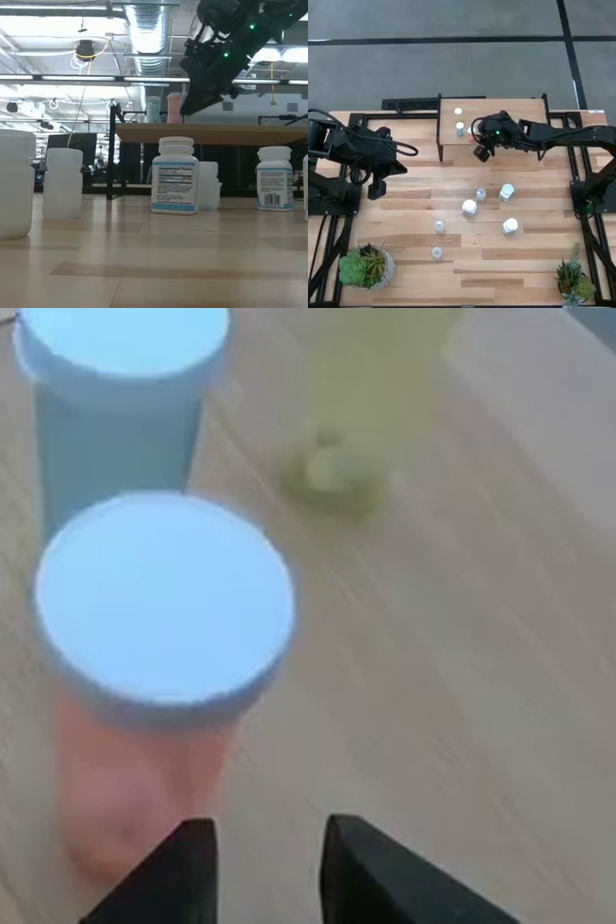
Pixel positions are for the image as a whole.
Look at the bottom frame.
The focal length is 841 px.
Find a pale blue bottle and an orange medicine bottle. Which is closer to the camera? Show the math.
Pale blue bottle: at (120, 384), depth: about 10.3 cm
Orange medicine bottle: at (149, 695), depth: about 8.1 cm
Depths: 8.1 < 10.3
Answer: orange medicine bottle
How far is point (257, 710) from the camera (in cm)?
15.2
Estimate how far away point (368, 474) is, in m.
0.17
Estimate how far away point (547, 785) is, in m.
0.15
